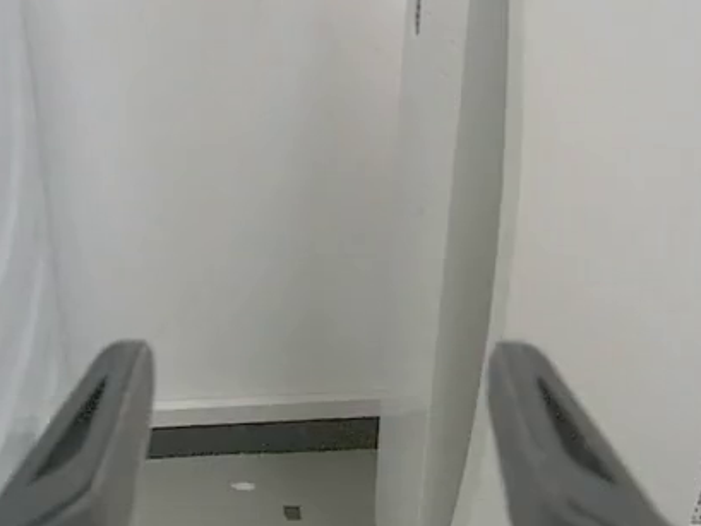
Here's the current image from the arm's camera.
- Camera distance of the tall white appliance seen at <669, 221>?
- 471 millimeters
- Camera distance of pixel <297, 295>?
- 872 millimeters
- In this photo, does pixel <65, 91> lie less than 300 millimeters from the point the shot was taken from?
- No
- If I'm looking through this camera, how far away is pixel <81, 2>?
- 734 millimeters
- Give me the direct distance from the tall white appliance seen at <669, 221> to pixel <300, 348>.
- 497 millimeters
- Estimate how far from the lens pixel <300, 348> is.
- 898 millimeters
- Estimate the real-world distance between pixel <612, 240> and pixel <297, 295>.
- 450 millimeters
